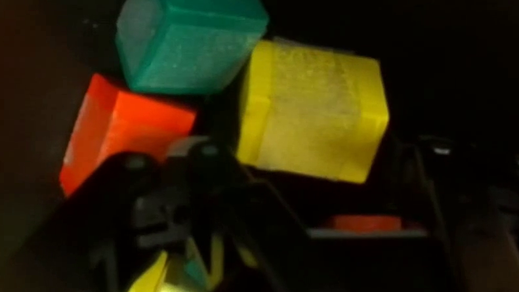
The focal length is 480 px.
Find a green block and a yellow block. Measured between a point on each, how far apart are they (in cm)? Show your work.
Green block: at (194, 27), depth ≈ 12.5 cm
Yellow block: at (315, 109), depth ≈ 13.6 cm
Difference across the image ≈ 4.0 cm
Depth difference = 13.6 - 12.5 = 1.1 cm
Straight-line distance = sqrt(difference across the image^2 + depth difference^2) = sqrt(4.0^2 + 1.1^2) = 4.1 cm
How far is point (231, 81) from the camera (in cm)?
14.9
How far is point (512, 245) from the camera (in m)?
0.084
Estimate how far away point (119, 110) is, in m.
0.135
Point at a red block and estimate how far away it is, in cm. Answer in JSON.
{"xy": [122, 130], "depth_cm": 13.6}
